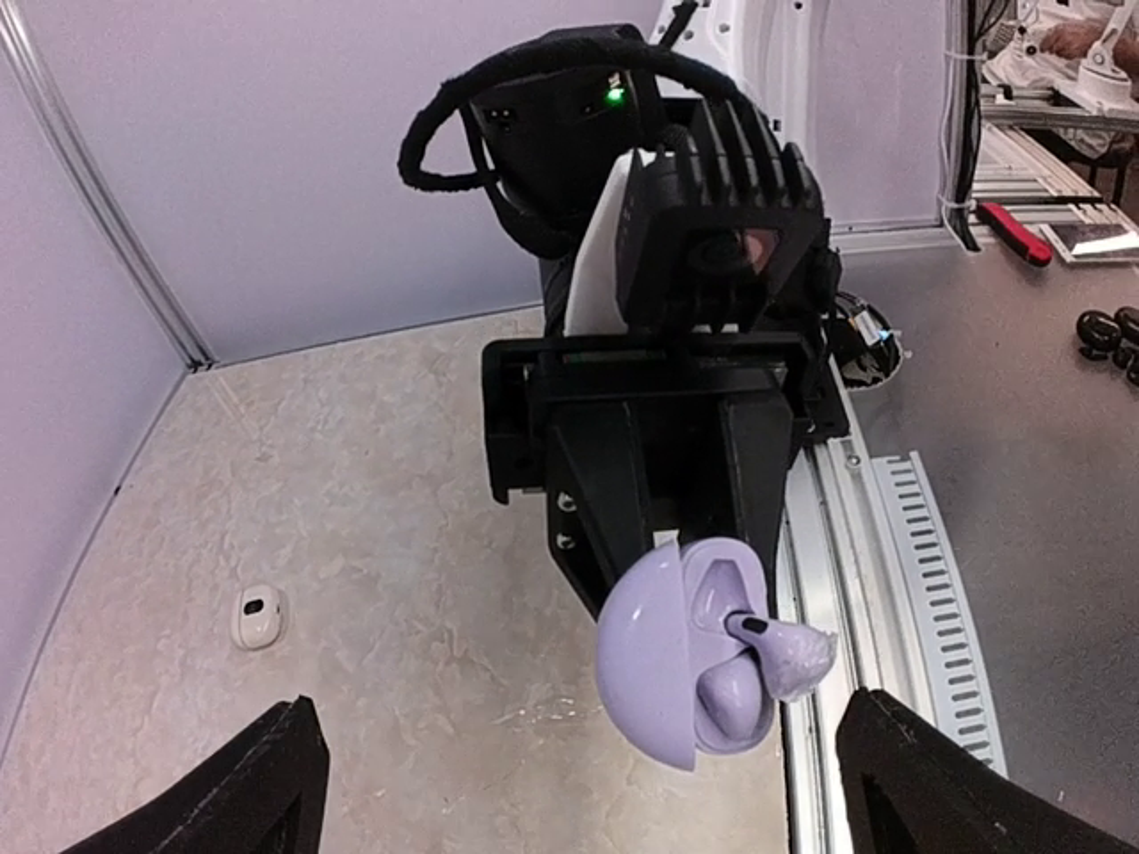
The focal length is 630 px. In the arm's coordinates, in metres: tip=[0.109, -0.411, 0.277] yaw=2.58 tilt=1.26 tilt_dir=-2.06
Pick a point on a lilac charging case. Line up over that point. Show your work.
Lilac charging case: at (662, 636)
Going straight down, the gripper lands: below the image
Offset right in the image ≈ 0.015 m
Offset up in the image ≈ 0.021 m
Image right, in the arm's axes = (cos(yaw), sin(yaw)) = (cos(2.58), sin(2.58)) = (-0.846, 0.533)
Image up, in the arm's axes = (-sin(yaw), cos(yaw)) = (-0.533, -0.846)
Move = offset right * image right + offset up * image up = 0.015 * (-0.846, 0.533) + 0.021 * (-0.533, -0.846) = (-0.024, -0.010) m
Goal = tip + move = (0.109, -0.411) + (-0.024, -0.010) = (0.085, -0.421) m
Length of the move = sqrt((-0.024)^2 + (-0.010)^2) = 0.026 m
Lined up to begin with (within 0.02 m)? 0.026 >= 0.02, so no
